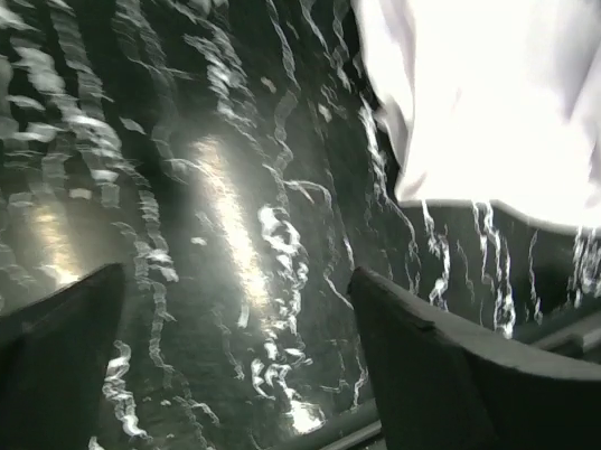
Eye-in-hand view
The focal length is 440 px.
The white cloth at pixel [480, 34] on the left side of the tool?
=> nope
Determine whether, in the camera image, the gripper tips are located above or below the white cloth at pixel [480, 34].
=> below
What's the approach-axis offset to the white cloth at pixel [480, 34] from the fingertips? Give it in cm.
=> 23.8 centimetres
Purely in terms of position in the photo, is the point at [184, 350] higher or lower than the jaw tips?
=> lower
